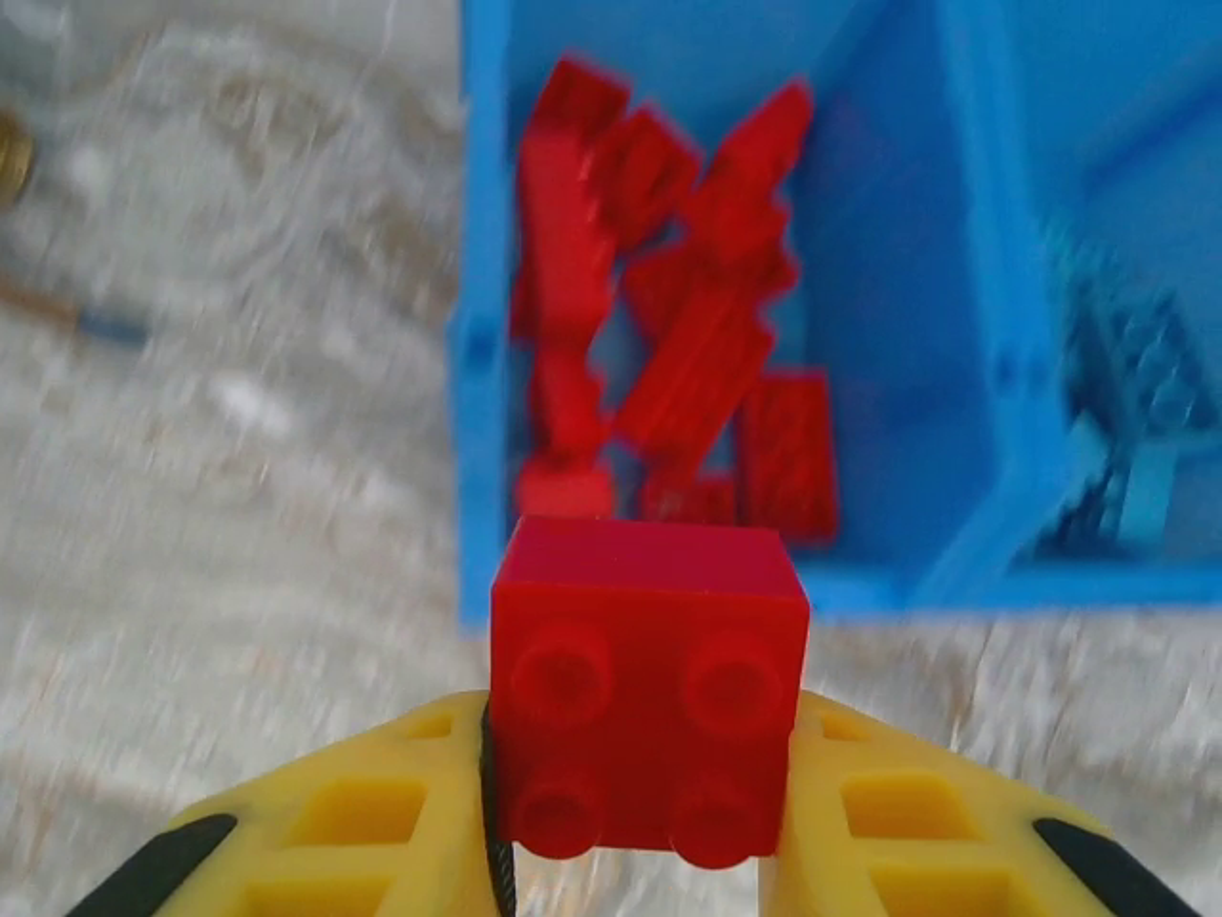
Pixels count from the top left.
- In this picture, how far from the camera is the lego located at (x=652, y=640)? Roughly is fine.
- I'd estimate 8 centimetres.
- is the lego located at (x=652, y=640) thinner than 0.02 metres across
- No.
